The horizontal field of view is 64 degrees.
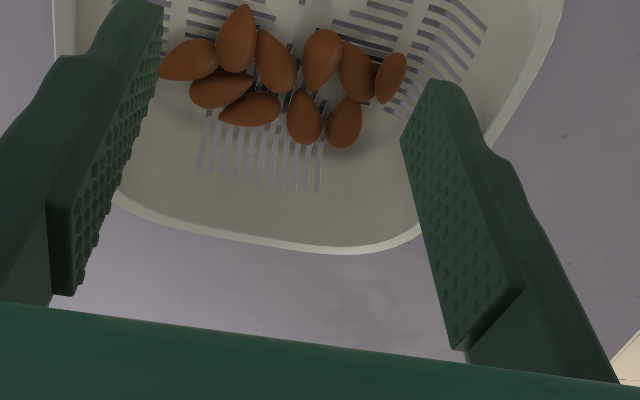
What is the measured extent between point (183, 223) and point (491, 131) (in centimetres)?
9.7

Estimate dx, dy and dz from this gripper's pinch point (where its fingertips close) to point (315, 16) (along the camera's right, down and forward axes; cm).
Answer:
(0.6, -2.2, 2.1)

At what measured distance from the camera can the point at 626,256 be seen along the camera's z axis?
250mm

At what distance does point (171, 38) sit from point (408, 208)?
9.5 cm

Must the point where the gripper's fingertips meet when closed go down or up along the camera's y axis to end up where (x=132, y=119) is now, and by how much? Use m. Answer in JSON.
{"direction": "down", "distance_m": 0.020}

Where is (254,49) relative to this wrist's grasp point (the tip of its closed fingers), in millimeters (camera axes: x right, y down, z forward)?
(-14, -12, 21)

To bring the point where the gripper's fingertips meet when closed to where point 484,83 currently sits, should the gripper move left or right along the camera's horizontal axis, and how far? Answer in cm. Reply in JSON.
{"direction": "right", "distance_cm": 5.4}

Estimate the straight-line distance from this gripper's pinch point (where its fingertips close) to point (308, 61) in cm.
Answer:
2.5

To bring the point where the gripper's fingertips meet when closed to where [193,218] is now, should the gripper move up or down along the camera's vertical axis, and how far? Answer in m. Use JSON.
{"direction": "down", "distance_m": 0.042}

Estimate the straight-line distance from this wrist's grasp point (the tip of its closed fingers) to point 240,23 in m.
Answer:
0.029

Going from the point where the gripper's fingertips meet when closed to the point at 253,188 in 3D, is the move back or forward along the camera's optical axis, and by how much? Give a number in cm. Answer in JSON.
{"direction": "forward", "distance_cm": 3.9}

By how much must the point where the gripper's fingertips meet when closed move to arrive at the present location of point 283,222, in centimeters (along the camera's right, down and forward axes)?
(-0.5, 4.4, 3.3)

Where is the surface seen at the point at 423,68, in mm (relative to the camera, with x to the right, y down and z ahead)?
(35, -45, 174)

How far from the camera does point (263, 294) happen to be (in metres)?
0.260

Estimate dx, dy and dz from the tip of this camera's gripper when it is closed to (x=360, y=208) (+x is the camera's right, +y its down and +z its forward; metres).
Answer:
(0.022, 0.039, 0.041)

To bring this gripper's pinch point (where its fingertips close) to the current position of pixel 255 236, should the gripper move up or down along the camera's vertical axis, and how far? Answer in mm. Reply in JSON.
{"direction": "down", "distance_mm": 48}

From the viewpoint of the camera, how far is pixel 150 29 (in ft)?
0.367

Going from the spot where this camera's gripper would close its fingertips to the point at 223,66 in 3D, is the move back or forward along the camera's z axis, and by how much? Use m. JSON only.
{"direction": "forward", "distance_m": 0.024}

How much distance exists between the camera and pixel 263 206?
176mm

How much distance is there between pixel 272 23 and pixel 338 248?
7.6 cm
